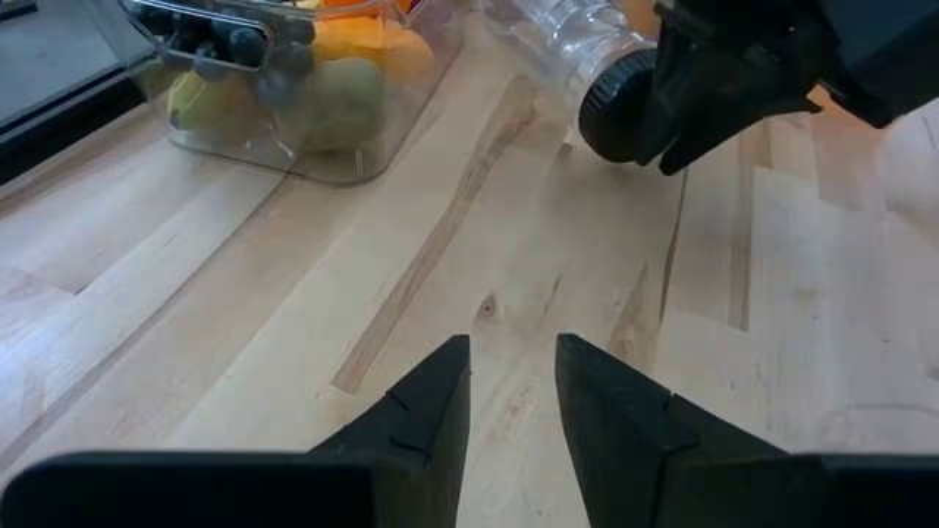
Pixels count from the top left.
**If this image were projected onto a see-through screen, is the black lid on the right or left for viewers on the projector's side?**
right

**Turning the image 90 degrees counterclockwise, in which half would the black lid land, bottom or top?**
top

